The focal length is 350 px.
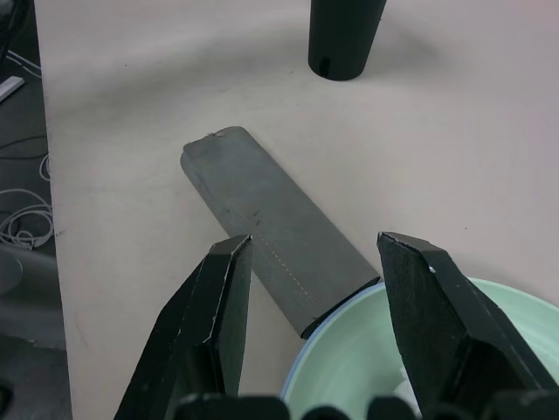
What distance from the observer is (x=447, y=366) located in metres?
0.06

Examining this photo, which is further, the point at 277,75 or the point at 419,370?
the point at 277,75

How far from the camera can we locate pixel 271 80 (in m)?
0.27

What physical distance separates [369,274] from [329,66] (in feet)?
0.64

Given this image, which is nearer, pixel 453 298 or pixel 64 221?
pixel 453 298

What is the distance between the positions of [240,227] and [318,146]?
93mm

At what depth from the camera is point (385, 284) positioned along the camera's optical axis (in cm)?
10.5

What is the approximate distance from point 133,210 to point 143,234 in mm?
19

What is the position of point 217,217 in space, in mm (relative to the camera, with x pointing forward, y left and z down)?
(197, 33, 4)

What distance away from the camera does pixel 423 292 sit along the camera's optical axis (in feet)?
0.23

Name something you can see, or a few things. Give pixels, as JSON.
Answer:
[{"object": "case", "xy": [270, 229]}]

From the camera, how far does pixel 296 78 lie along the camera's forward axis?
273 mm

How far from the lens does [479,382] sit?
0.06 m

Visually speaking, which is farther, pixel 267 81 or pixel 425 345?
pixel 267 81

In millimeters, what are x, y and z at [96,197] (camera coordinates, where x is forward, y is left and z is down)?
(206, 107, -8)

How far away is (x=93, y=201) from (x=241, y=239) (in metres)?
0.15

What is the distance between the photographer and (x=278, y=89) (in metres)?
0.27

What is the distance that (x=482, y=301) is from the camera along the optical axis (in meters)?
0.06
